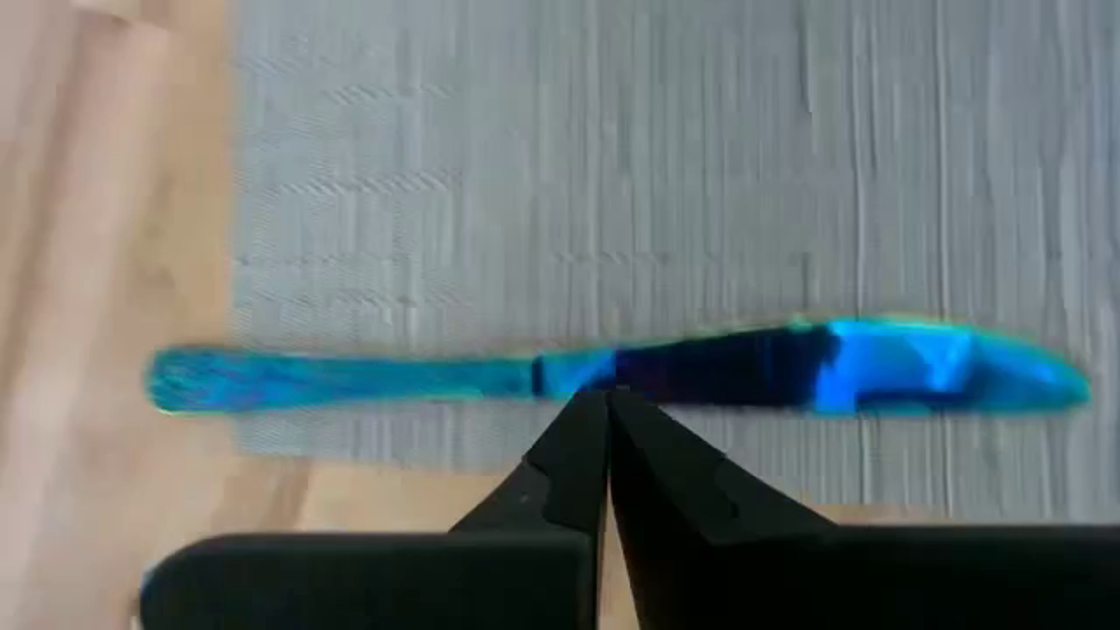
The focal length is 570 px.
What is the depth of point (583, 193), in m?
0.138
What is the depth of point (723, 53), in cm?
13.2
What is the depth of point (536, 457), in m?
0.074
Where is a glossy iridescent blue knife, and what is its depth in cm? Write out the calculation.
Position in the image: (611, 371)
Edge pixels: (151, 366), (1075, 366)
Apparent size = 1075 - 151 = 924 px
True size ≈ 22.8 cm
Depth = focal length * true size / apparent size = 570 * 22.8 / 924 = 14.1 cm
